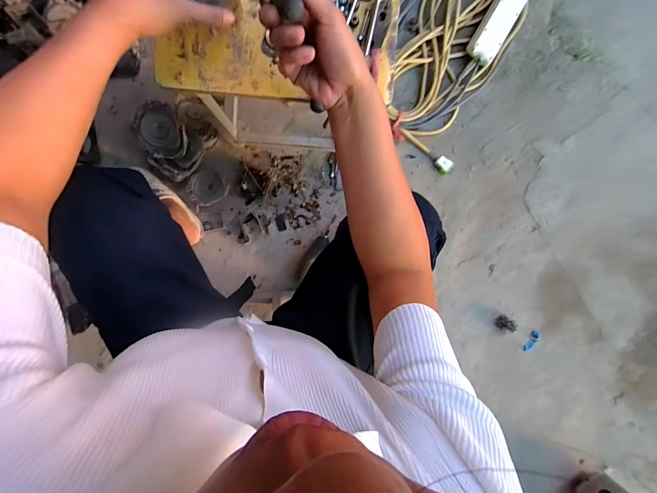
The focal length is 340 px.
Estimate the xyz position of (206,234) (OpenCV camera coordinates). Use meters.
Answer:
(-0.332, -0.031, 0.909)

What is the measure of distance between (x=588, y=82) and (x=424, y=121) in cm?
45.6

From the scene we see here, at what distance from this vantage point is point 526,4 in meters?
0.860

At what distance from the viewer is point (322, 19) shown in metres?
0.297

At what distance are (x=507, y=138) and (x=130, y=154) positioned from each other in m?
1.039

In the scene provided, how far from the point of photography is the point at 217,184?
858 mm

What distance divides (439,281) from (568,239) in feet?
1.273

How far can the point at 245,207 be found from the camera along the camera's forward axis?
930mm

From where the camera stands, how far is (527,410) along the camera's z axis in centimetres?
99.0

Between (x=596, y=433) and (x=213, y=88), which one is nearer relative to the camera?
(x=213, y=88)

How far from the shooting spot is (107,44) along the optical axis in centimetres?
32.5

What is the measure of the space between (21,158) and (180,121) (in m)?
0.514

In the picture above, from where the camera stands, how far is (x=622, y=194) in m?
0.961

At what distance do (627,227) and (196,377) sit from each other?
1194 mm

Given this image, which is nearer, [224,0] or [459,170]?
[224,0]

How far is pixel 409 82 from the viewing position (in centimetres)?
90.6

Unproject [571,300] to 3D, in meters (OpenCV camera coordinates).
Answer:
(0.690, 0.153, 0.953)

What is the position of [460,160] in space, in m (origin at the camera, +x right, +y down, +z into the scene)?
(0.369, -0.241, 0.938)

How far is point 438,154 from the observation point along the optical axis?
94.2cm

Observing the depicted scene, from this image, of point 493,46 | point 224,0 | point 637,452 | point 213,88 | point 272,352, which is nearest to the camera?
point 272,352

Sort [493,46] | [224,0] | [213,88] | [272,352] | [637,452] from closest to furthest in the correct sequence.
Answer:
1. [272,352]
2. [224,0]
3. [213,88]
4. [493,46]
5. [637,452]

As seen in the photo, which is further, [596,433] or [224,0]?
[596,433]

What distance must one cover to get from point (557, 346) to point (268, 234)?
89.1 centimetres
